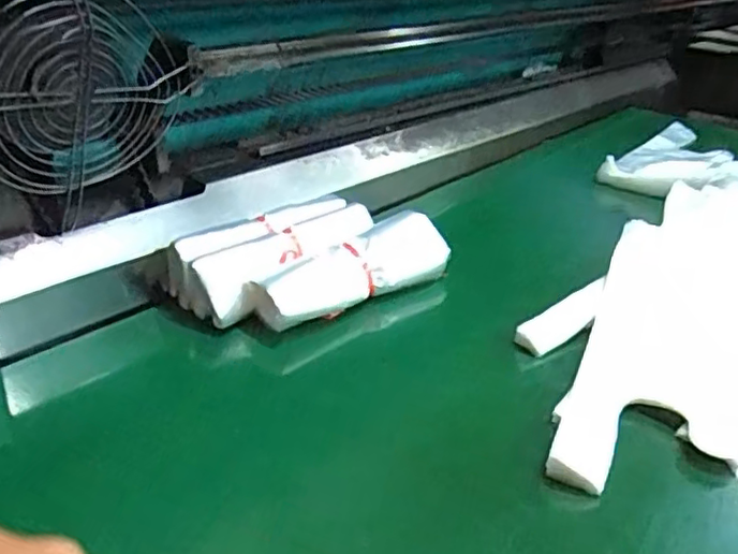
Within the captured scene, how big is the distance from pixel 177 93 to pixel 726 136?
35.58 inches

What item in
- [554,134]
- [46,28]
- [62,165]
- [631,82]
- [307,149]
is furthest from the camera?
[631,82]

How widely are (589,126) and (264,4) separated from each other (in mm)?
681

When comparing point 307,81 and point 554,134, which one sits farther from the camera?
point 554,134

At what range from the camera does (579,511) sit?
18.04 inches

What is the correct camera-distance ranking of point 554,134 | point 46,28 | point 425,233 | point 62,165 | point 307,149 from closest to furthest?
point 46,28 → point 62,165 → point 425,233 → point 307,149 → point 554,134

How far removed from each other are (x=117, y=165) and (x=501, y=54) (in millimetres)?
626

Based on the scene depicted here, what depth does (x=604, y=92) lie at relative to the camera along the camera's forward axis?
1.187 m

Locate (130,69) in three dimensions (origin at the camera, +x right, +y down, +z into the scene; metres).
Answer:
(-0.192, -0.167, 0.541)

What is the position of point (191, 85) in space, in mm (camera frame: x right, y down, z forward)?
(-157, -169, 595)

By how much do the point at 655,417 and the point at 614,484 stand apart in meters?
0.089

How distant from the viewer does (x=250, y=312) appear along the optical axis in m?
0.613

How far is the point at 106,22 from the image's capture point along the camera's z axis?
0.510 metres

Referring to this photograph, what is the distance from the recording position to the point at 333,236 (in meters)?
0.672

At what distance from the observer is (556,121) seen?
3.557ft

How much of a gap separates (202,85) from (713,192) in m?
0.558

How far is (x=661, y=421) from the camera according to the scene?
1.743 feet

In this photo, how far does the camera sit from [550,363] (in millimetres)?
600

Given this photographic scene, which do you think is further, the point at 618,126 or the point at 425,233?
the point at 618,126

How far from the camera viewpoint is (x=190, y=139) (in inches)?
29.39

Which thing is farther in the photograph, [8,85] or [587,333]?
[587,333]

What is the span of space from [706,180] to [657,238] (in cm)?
19.3

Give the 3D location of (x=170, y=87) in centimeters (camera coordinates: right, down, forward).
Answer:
(-17.1, -16.3, 57.8)
